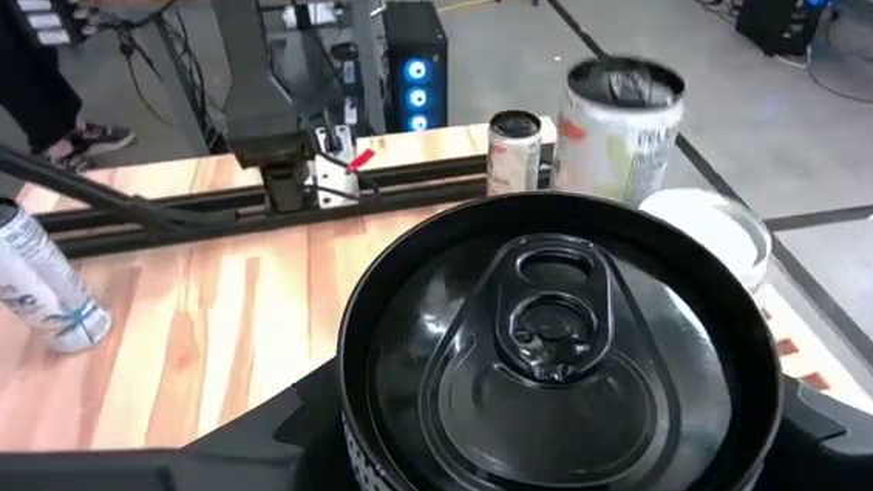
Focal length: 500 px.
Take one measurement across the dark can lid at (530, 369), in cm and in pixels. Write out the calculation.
Real span: about 5.6 cm
Endpoints: (368, 362), (724, 378)
Span in the image = sqrt((724 - 368)^2 + (378 - 362)^2) = 356 px
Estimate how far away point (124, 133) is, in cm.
224.7
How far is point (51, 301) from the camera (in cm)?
44.7
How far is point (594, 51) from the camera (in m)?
3.02
